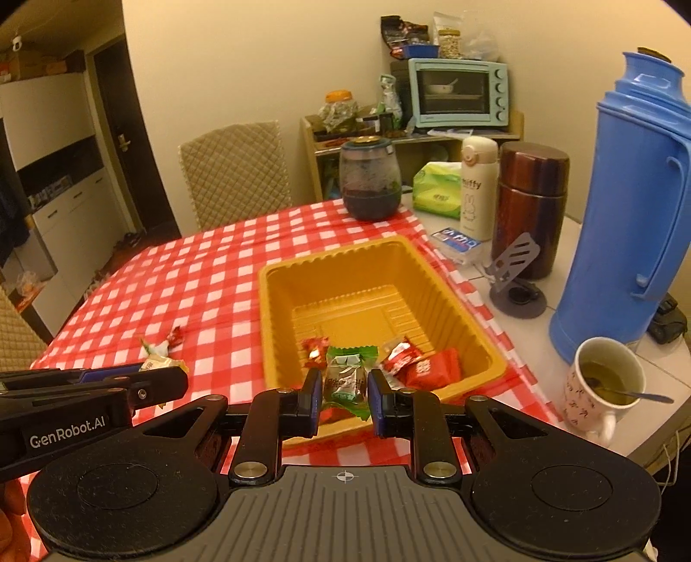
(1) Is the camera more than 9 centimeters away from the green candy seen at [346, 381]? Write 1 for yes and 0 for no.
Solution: 1
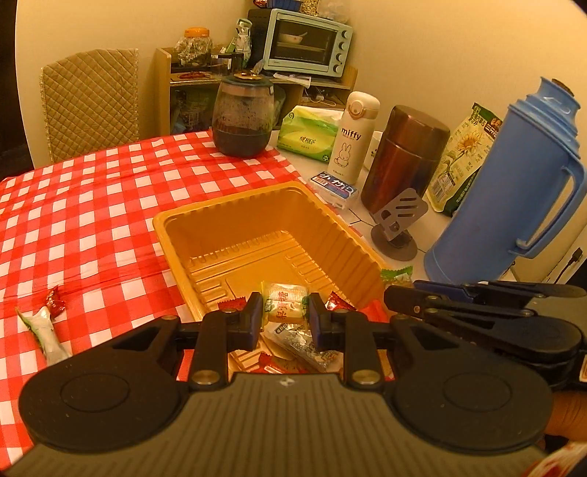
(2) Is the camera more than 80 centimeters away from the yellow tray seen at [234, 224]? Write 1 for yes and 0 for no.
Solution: 0
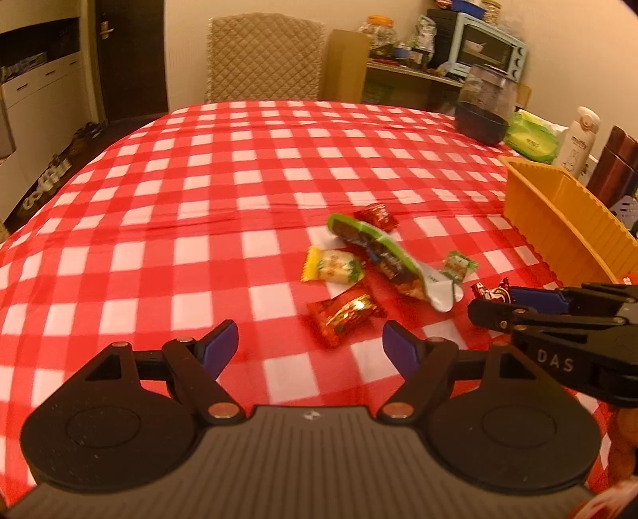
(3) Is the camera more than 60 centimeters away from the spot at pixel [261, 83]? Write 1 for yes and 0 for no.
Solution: 1
